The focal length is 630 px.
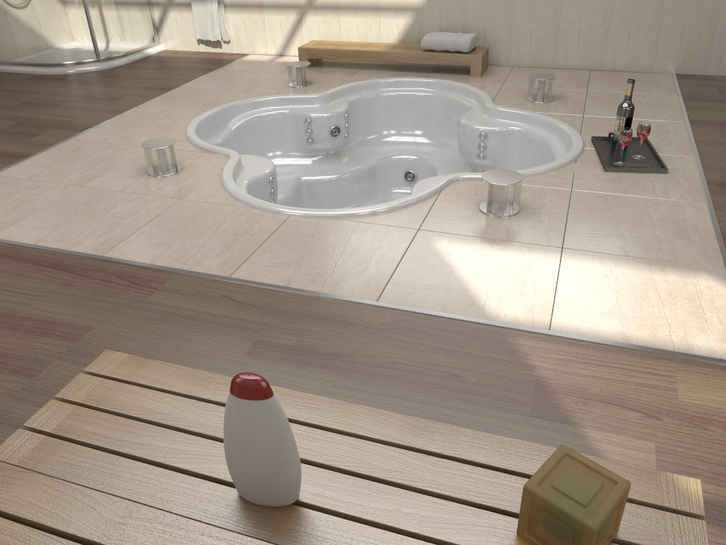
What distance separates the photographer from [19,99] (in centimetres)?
395

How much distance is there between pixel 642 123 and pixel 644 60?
5.18 feet

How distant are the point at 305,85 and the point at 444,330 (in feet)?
8.85

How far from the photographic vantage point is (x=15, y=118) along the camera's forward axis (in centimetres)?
360

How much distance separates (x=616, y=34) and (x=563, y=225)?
7.72ft

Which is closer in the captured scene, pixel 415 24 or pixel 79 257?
pixel 79 257

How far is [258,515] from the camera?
1079 mm

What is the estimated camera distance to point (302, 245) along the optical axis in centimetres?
219

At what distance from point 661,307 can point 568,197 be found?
76cm

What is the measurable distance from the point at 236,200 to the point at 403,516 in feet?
5.67

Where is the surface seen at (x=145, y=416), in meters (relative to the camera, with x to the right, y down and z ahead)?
(-0.45, 0.30, 1.29)

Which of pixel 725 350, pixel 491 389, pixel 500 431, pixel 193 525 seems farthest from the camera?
pixel 725 350

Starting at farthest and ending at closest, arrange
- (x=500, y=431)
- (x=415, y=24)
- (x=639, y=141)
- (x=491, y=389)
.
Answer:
(x=415, y=24)
(x=639, y=141)
(x=491, y=389)
(x=500, y=431)

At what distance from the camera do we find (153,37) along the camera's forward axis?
501 centimetres

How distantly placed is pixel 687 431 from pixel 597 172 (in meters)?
1.51

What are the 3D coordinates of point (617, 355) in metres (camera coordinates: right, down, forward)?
(0.66, 0.22, 1.63)

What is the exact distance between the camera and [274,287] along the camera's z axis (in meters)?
1.96

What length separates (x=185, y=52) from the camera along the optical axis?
5016mm

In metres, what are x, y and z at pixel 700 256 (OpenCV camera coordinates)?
(1.10, -0.05, 2.04)

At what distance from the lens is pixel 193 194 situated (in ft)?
8.55

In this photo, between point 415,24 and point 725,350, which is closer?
point 725,350

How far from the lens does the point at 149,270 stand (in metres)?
2.08
